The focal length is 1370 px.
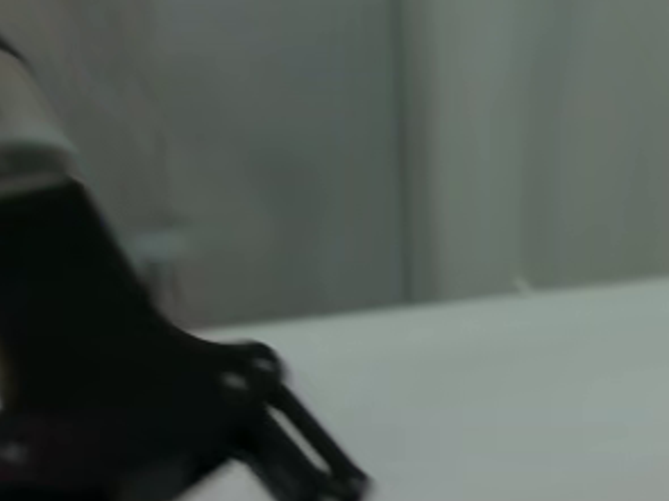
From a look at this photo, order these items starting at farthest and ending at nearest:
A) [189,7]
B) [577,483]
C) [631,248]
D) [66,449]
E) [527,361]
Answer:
[189,7]
[631,248]
[527,361]
[577,483]
[66,449]

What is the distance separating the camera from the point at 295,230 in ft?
6.812

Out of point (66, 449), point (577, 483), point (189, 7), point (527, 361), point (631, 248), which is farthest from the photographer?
point (189, 7)

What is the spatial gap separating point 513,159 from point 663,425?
40.53 inches

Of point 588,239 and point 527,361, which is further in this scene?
point 588,239

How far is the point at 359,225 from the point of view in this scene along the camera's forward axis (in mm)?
2098

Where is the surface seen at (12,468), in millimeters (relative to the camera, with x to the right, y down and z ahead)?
(-81, 55, 362)

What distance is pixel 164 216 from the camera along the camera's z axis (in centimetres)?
201.8

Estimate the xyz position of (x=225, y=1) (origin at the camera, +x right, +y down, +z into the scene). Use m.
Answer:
(-0.151, -0.350, 1.949)

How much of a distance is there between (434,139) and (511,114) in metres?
0.315

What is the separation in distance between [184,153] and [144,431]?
5.393 feet

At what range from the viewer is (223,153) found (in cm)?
201.4

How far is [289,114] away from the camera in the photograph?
2.023m

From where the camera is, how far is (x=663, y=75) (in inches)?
49.08

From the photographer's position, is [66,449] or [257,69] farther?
[257,69]

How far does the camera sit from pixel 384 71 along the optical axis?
204.0 cm

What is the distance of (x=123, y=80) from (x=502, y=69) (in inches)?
22.56

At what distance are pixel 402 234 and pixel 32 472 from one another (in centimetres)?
177.2

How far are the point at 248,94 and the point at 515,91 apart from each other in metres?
0.511

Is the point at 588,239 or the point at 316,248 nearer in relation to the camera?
the point at 588,239

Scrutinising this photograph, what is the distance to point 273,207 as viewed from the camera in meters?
2.058

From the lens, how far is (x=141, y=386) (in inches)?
15.09

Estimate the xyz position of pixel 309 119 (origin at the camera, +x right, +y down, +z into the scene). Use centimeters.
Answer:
(-3.7, -19.4, 203.3)
